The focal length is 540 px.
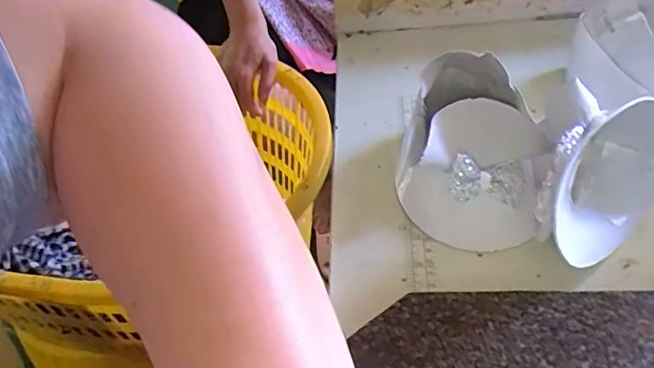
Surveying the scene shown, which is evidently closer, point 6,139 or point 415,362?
point 6,139

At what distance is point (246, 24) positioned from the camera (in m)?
0.81

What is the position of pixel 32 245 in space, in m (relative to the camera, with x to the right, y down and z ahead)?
(-0.388, 0.081, 0.716)

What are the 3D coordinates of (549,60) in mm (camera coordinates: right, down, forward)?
(218, -121, 531)

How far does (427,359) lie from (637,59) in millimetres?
326

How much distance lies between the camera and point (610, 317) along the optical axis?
331mm

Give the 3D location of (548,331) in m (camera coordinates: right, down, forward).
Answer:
(0.134, 0.089, 0.328)

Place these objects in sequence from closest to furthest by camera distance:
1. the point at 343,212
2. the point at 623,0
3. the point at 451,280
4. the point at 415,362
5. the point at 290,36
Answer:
the point at 415,362 < the point at 451,280 < the point at 343,212 < the point at 623,0 < the point at 290,36

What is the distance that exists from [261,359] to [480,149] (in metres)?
0.29

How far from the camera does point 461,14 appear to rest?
2.014ft

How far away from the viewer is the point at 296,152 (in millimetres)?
883

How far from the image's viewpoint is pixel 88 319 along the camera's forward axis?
0.68 m

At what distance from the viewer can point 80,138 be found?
199 mm

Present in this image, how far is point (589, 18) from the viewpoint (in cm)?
49.5

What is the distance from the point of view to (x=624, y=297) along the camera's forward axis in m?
0.34

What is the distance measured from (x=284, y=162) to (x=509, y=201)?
59.9 centimetres

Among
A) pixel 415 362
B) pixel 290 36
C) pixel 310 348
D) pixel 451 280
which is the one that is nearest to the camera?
pixel 310 348

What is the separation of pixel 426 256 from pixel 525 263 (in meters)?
0.07

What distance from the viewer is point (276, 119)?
0.89 metres

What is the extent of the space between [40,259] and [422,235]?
54.3 cm

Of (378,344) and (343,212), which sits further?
(343,212)

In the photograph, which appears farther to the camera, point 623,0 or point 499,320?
point 623,0

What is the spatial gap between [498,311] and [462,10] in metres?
0.39
